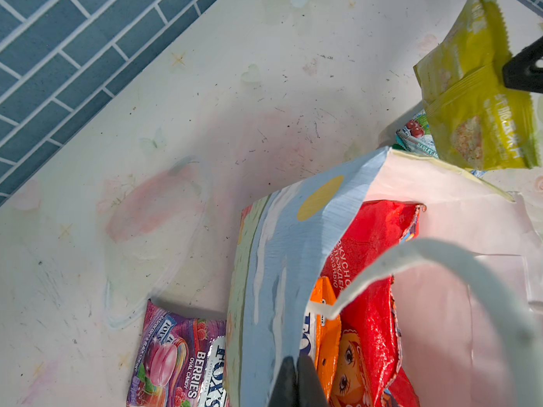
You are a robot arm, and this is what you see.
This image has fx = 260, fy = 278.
Estimate how much forward motion is left before the fingertips come level with the red pack near column 383, row 225.
1) 12 centimeters 2) 4 centimeters 3) 7 centimeters 4) 20 centimeters

1

Operator question: is the red pack near column 383, row 225 to the gripper's left in this view?
1) Yes 2) No

2

